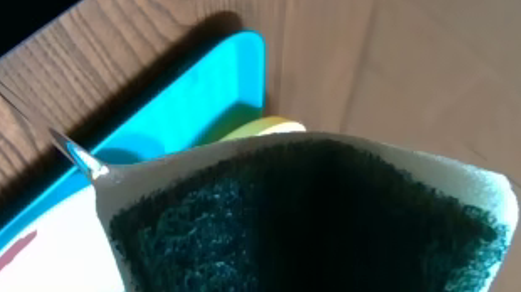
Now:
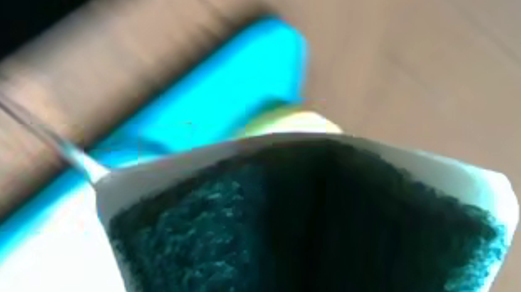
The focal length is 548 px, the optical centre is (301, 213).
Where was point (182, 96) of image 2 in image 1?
[152, 108]
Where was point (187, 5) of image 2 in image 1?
[149, 18]
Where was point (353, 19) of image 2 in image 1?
[323, 26]
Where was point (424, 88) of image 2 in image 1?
[398, 90]
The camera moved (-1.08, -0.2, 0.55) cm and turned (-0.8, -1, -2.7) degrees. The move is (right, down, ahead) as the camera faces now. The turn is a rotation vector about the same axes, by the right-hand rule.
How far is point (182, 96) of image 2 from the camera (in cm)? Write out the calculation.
Same point in image 1: (152, 108)
Lens distortion: small
Without the rotation = (152, 108) rotated by (0.8, 1, 2.7) degrees = (167, 94)
Disparity in x = 167 - 182 = -15 px
Pixels from centre = 167 - 301 = -134 px
Depth = (focal length · move right - pixels from centre · move ahead) / disparity = (548 · (-1.08) - (-134) · 0.55) / (-15) = (-591.84 - (-73.7)) / (-15) = -518.14 / (-15) = 34.5 cm
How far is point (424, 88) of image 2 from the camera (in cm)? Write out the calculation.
Same point in image 1: (398, 90)
Lens distortion: small
Without the rotation = (398, 90) rotated by (0.8, 1, 2.7) degrees = (414, 86)
Disparity in x = 414 - 424 = -10 px
Pixels from centre = 414 - 301 = 113 px
Depth = (focal length · move right - pixels from centre · move ahead) / disparity = (548 · (-1.08) - 113 · 0.55) / (-10) = (-591.84 - 62.15) / (-10) = -653.99 / (-10) = 65.4 cm
